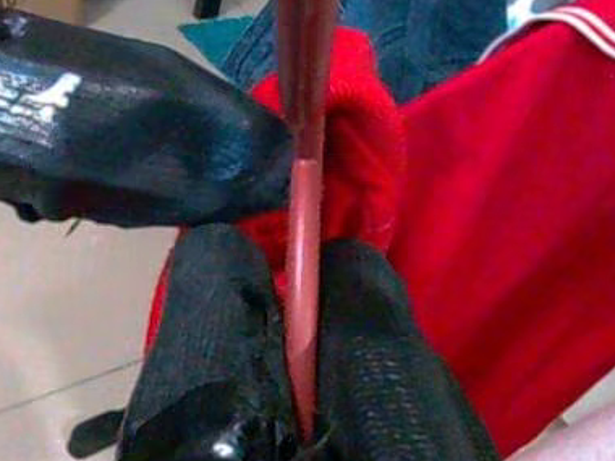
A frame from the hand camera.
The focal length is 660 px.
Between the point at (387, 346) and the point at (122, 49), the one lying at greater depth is the point at (122, 49).
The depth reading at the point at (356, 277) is 76 mm.
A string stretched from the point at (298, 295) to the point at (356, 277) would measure 8 mm.
